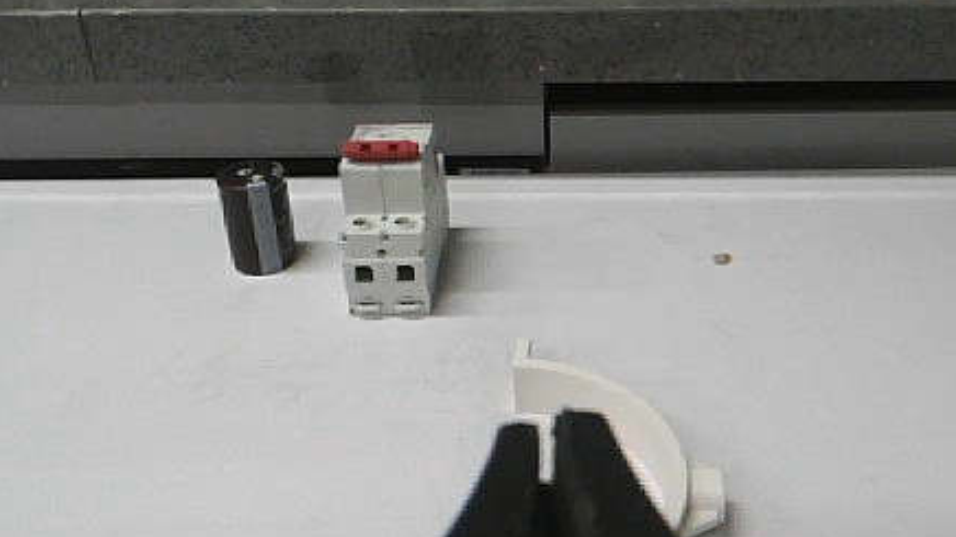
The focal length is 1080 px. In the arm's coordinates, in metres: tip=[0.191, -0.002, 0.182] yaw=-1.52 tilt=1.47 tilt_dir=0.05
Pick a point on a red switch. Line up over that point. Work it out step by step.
Red switch: at (393, 224)
Where the gripper would land: below the picture
Error right in the picture ≈ -0.078 m
Error up in the picture ≈ 0.309 m
Picture right, in the arm's axes = (cos(yaw), sin(yaw)) = (cos(-1.52), sin(-1.52)) = (0.051, -0.999)
Picture up, in the arm's axes = (-sin(yaw), cos(yaw)) = (0.999, 0.051)
Move = error right × picture right + error up × picture up = -0.078 × (0.051, -0.999) + 0.309 × (0.999, 0.051) = (0.305, 0.094) m
Target = tip + move = (0.191, -0.002) + (0.305, 0.094) = (0.496, 0.092) m
Distance to move = √(0.305² + 0.094²) = 0.319 m
Lined up to begin with (within 0.02 m)? 0.319 ≥ 0.02, so no
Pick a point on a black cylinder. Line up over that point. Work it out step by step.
Black cylinder: at (257, 215)
Where the gripper would land: below the picture
Error right in the picture ≈ -0.145 m
Error up in the picture ≈ 0.341 m
Picture right, in the arm's axes = (cos(yaw), sin(yaw)) = (cos(-1.52), sin(-1.52)) = (0.051, -0.999)
Picture up, in the arm's axes = (-sin(yaw), cos(yaw)) = (0.999, 0.051)
Move = error right × picture right + error up × picture up = -0.145 × (0.051, -0.999) + 0.341 × (0.999, 0.051) = (0.333, 0.162) m
Target = tip + move = (0.191, -0.002) + (0.333, 0.162) = (0.524, 0.160) m
Distance to move = √(0.333² + 0.162²) = 0.370 m
Lined up to begin with (within 0.02 m)? 0.370 ≥ 0.02, so no
